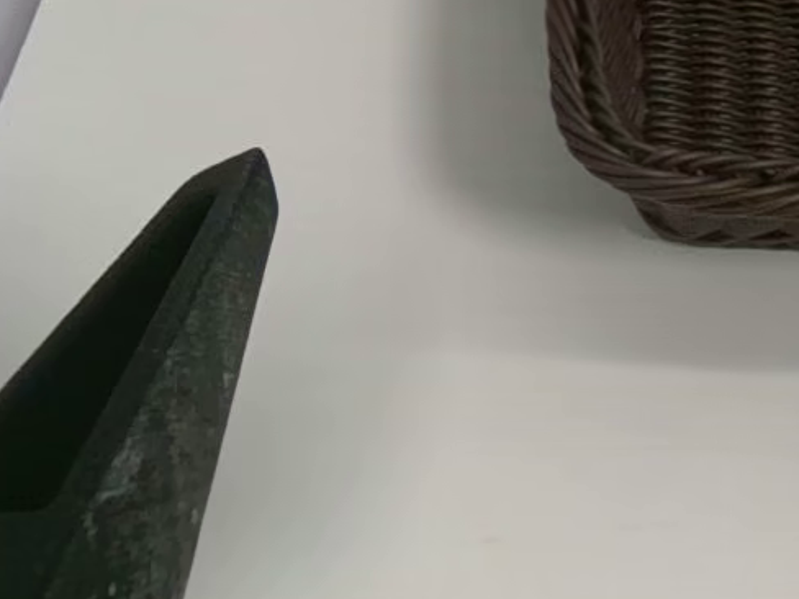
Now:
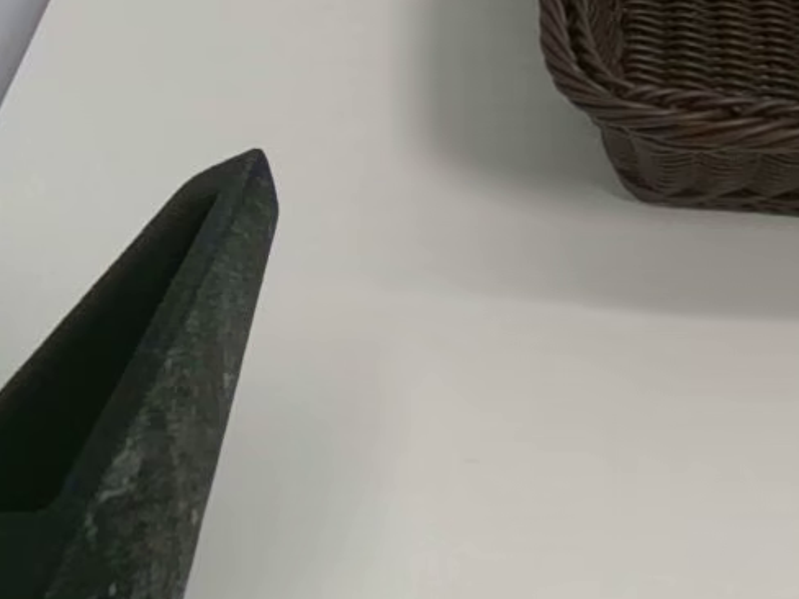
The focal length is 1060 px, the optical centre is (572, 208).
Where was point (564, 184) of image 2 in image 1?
[580, 220]
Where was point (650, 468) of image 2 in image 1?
[678, 545]
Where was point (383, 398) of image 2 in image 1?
[393, 471]
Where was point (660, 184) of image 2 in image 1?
[685, 228]
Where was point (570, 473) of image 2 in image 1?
[593, 552]
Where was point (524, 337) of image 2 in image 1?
[542, 399]
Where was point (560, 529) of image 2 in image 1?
out of view
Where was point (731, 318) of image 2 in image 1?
[763, 372]
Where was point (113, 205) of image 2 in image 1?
[103, 259]
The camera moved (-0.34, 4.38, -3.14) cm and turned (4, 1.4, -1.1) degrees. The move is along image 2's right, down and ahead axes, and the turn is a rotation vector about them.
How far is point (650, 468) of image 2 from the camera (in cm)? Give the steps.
Match in image 1: (678, 545)
Lens distortion: small
With the camera's turn undone = (678, 545) rotated by (-4, -1.4, 1.1) degrees = (647, 629)
Shift in y = 629 - 468 = 161 px
Pixels from centre = 629 - 208 = 421 px
Depth = (focal length * move down - pixels from centre * move ahead) / shift = (1060 * 4.38 - 421 * (-3.14)) / 161 = (4642.8 - (-1321.94)) / 161 = 5964.74 / 161 = 37.0 cm
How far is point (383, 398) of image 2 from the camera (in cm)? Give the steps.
Match in image 1: (393, 471)
Lens distortion: small
With the camera's turn undone = (393, 471) rotated by (-4, -1.4, 1.1) degrees = (356, 549)
Shift in y = 549 - 398 = 151 px
Pixels from centre = 549 - 208 = 341 px
Depth = (focal length * move down - pixels from centre * move ahead) / shift = (1060 * 4.38 - 341 * (-3.14)) / 151 = (4642.8 - (-1070.74)) / 151 = 5713.54 / 151 = 37.8 cm
